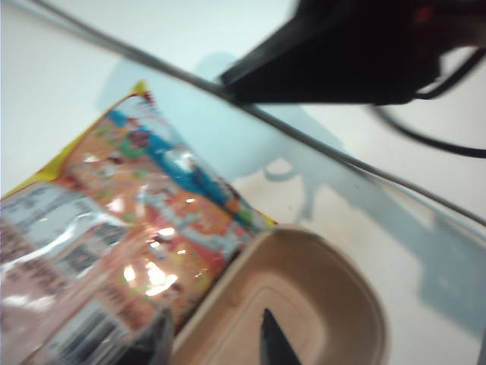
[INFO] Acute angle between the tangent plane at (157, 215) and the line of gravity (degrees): 87 degrees
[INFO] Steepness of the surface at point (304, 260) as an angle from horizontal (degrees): 75 degrees
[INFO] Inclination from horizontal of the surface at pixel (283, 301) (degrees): 1 degree
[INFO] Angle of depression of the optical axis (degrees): 54 degrees
